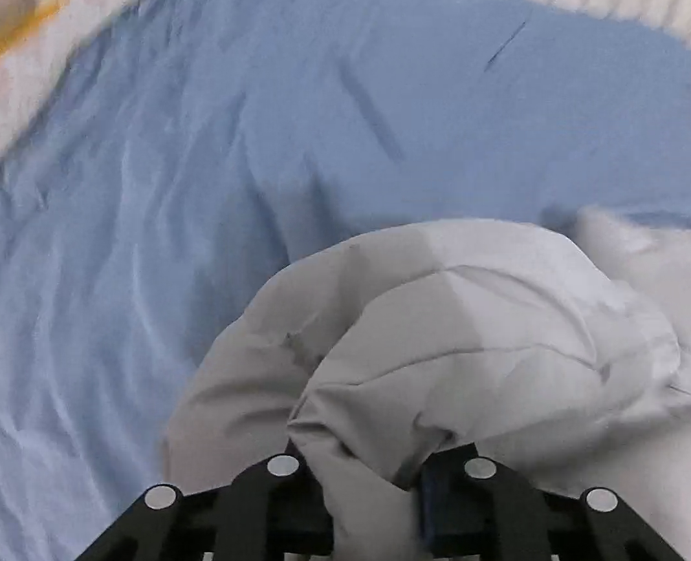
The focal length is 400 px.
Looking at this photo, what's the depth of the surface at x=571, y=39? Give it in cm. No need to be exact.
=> 43 cm.
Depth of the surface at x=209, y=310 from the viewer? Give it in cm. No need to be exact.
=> 24 cm.
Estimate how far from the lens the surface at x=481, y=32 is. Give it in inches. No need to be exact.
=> 17 in.
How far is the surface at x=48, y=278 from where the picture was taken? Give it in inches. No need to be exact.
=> 10 in.
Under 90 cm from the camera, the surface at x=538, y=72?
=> Yes.
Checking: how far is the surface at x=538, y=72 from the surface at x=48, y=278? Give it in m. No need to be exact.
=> 0.54 m.
